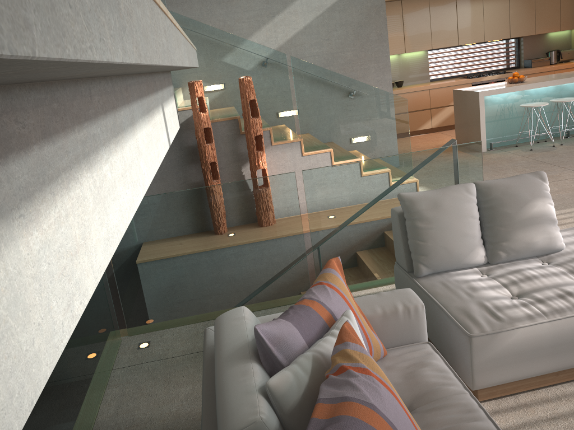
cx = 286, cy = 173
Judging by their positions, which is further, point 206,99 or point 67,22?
point 206,99

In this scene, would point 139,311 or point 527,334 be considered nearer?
point 527,334

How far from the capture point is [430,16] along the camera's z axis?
9118 millimetres

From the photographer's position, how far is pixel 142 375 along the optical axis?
3008mm

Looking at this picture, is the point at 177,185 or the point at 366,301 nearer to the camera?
the point at 366,301

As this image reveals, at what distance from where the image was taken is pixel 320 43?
668cm

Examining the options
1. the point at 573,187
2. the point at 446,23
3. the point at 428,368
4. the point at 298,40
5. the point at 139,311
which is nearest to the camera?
the point at 428,368

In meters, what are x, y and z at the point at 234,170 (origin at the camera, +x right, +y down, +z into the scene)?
(-0.58, -0.03, 5.43)

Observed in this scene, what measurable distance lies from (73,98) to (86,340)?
1.78 metres

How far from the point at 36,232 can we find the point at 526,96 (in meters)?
7.75

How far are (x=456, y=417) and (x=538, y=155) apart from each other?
5.82 m

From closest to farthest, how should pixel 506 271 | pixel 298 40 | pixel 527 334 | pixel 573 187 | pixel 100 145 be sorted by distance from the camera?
pixel 100 145
pixel 527 334
pixel 506 271
pixel 573 187
pixel 298 40

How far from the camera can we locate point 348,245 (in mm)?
3596

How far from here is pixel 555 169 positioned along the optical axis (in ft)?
19.7

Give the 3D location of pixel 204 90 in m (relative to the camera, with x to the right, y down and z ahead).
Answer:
(-0.88, -0.89, 5.29)

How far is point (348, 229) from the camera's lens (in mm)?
3571

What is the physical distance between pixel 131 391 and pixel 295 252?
4.49 ft

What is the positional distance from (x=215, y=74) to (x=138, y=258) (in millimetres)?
2507

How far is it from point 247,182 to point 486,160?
15.1 feet

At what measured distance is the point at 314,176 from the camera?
11.3 ft

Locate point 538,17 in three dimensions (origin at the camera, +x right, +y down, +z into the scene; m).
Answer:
(4.80, -2.97, 9.43)

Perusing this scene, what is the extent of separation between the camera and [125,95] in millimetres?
2314

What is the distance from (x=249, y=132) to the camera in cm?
517
